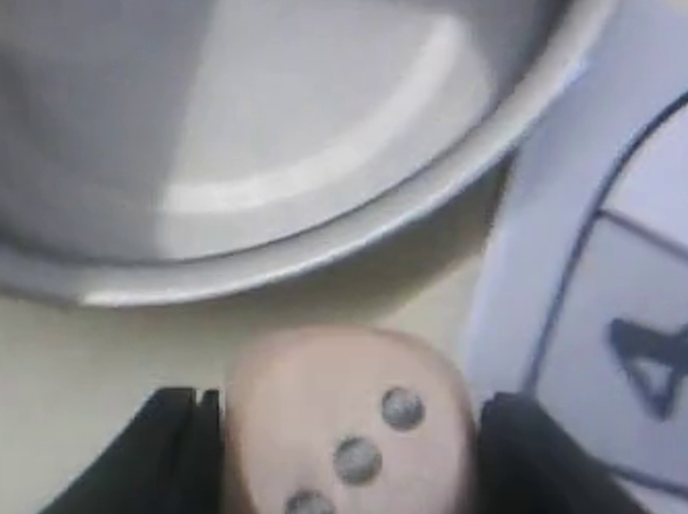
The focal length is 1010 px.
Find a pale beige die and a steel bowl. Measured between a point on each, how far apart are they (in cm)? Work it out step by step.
Pale beige die: pixel (350, 477), depth ≈ 10.7 cm
Steel bowl: pixel (106, 48), depth ≈ 23.9 cm
Offset in the image plane ≈ 9.2 cm
Depth offset = 23.9 - 10.7 = 13.2 cm
Straight-line distance = sqrt(offset in the image plane^2 + depth offset^2) = sqrt(9.2^2 + 13.2^2) = 16.1 cm
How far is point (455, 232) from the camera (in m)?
0.22
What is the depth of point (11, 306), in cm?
22.4
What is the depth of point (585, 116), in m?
0.22
